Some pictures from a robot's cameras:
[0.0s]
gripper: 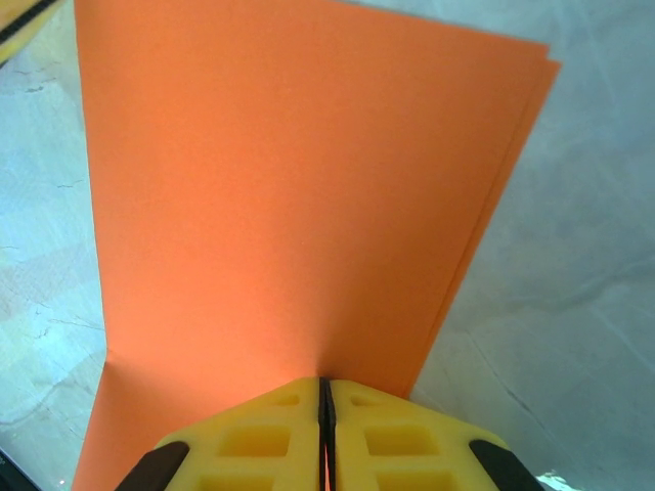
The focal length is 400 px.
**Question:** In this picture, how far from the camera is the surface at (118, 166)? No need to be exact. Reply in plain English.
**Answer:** Its depth is about 10 centimeters.

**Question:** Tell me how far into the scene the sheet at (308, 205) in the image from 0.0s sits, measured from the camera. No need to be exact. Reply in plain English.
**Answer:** Depth: 7 centimeters.

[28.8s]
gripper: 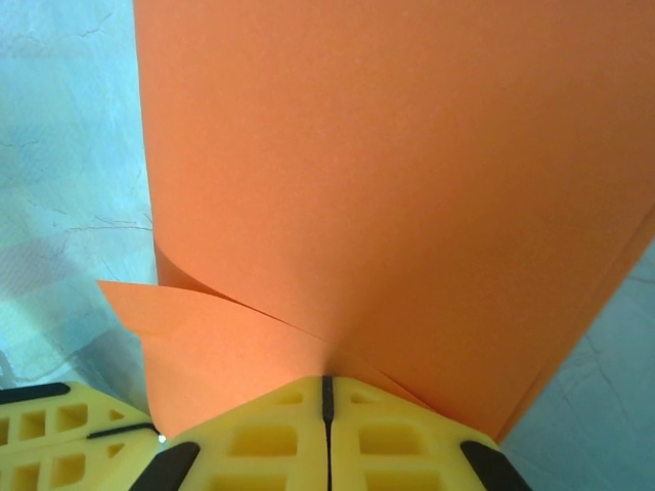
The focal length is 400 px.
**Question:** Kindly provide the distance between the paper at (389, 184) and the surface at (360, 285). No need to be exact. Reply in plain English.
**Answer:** Somewhere around 2 centimeters.

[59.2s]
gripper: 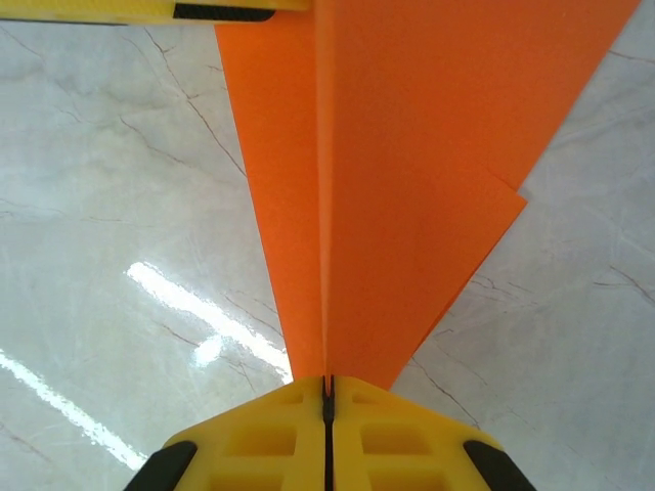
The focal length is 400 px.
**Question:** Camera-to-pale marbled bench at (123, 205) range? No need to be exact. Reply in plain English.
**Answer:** It's 12 centimeters away.

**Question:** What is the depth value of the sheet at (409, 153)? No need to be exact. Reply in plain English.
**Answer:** 10 centimeters or so.

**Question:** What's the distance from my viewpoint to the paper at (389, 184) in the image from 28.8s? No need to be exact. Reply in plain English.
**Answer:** It's roughly 7 centimeters from the lens.

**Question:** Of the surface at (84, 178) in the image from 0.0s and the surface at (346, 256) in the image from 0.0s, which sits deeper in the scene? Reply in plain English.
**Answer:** The surface at (84, 178) in the image from 0.0s is the more distant one.

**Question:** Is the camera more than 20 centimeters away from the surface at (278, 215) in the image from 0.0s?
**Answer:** No.

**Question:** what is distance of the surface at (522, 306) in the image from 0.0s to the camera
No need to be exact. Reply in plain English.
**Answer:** That's 6 centimeters.

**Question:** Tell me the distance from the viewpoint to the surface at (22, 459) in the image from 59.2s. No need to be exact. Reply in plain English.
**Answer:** It's 13 centimeters away.

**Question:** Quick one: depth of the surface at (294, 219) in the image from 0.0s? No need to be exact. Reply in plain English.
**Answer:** The surface at (294, 219) in the image from 0.0s sits about 8 centimeters away.

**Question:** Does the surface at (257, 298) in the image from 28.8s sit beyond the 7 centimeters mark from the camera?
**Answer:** Yes.

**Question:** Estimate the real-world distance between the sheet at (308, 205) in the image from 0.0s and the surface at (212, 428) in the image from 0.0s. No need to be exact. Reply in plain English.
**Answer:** I get 4 centimeters.

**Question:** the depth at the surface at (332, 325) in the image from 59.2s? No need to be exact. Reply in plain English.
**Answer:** It's 11 centimeters away.

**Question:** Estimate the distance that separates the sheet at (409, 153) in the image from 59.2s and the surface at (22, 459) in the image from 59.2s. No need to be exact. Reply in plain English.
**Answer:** Roughly 16 centimeters in a straight line.

